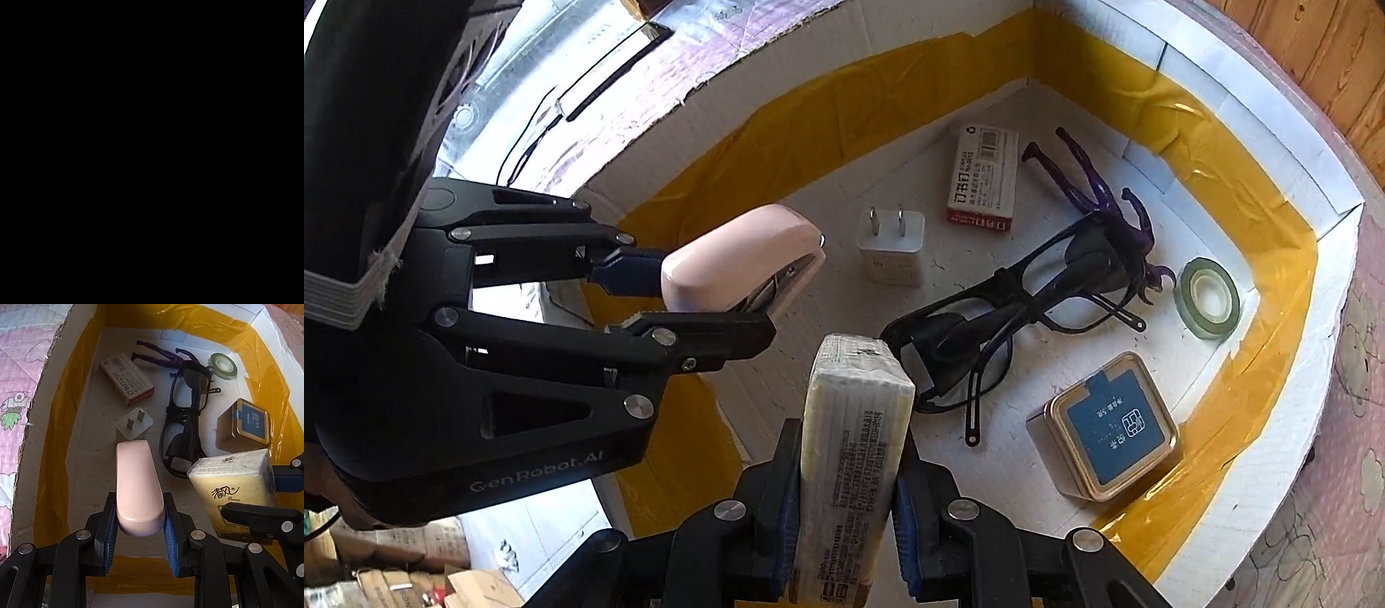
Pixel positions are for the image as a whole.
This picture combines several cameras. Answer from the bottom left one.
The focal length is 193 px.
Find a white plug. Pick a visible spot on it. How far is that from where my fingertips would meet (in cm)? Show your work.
Where the fingertips would meet: at (138, 498), depth ≈ 13.1 cm
White plug: at (135, 425), depth ≈ 17.2 cm
Ahead = object depth − fingertip depth = 17.2 − 13.1 = 4.1 cm
Right of the fingertips ≈ -0.3 cm
Down from the fingertips ≈ -5.5 cm
Total distance = √(ahead² + right² + down²) = √(4.1² + (-0.3)² + (-5.5)²) = 6.9 cm
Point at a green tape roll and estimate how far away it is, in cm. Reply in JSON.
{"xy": [223, 363], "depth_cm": 25.9}
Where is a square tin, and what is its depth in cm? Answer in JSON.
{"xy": [244, 429], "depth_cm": 17.9}
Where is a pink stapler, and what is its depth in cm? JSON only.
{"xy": [138, 485], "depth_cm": 9.6}
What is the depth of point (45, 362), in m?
0.09
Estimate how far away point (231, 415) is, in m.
0.19
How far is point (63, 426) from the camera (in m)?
0.14
